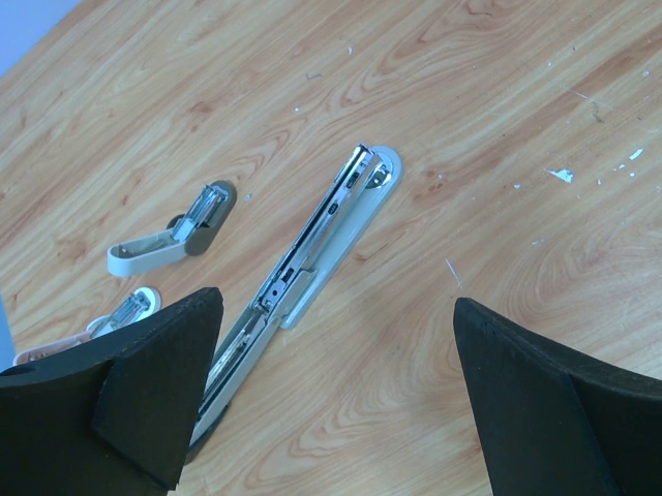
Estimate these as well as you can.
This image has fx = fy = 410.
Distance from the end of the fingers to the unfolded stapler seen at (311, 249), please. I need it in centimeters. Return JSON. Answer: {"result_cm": 13.4}
